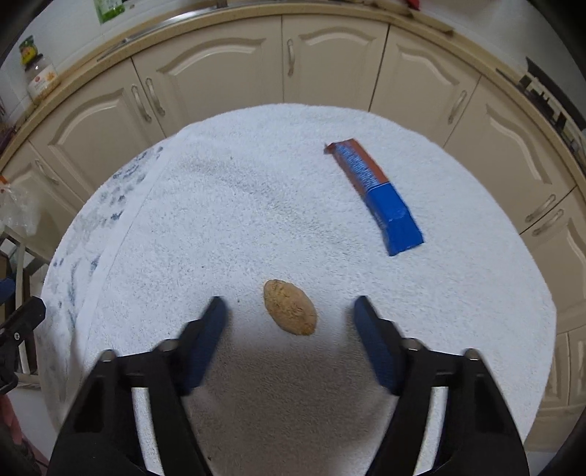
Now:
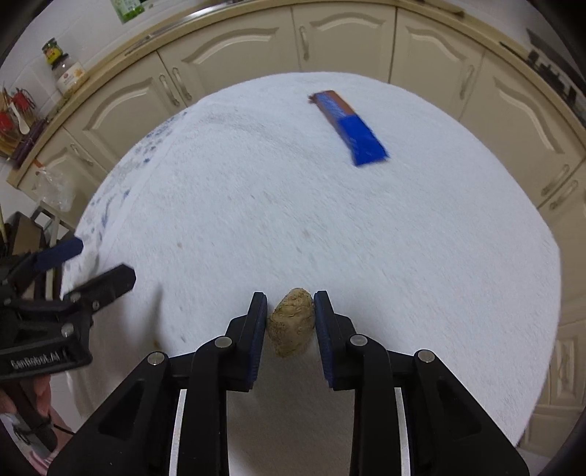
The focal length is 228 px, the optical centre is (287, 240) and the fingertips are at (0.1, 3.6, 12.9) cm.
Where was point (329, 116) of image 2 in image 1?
[353, 178]
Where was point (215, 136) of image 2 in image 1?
[204, 194]
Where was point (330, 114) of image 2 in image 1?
[356, 177]
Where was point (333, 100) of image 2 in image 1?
[360, 158]
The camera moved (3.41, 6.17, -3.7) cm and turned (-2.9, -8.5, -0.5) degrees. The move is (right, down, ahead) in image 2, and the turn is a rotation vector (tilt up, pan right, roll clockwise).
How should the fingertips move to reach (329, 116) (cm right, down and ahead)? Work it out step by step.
Match in image 1: (353, 178)
Lens distortion: noticeable, but triangulation still works here
Without the rotation = (353, 178) rotated by (2.9, 8.5, 0.5) degrees = (394, 162)
Disparity in x = 394 − 329 = 65 px
Pixels from centre = 394 − 287 = 107 px
Depth = (focal length × move right − pixels from centre × move ahead) / disparity = (228 × 3.41 − 107 × (-3.7)) / 65 = (777.48 − (-395.9)) / 65 = 1173.38 / 65 = 18.1 cm
Right of the camera ≈ 3.8 cm
Down from the camera ≈ -11.3 cm
From the fingertips = (right, down, depth) − fingertips = (3.8, -11.3, 18.1) − (0.1, 3.6, 12.9) = (3.7, -14.9, 5.2) cm
Between the fingers? no
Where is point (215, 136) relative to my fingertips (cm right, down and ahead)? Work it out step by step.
Match in image 1: (204, 194)
Lens distortion: too large to triangulate
Estimated depth ≈ 19.9 cm
Right of the camera ≈ -7.1 cm
Down from the camera ≈ -10.3 cm
From the fingertips = (right, down, depth) − fingertips = (-7.1, -10.3, 19.9) − (0.1, 3.6, 12.9) = (-7.2, -13.9, 7.0) cm
Between the fingers? no
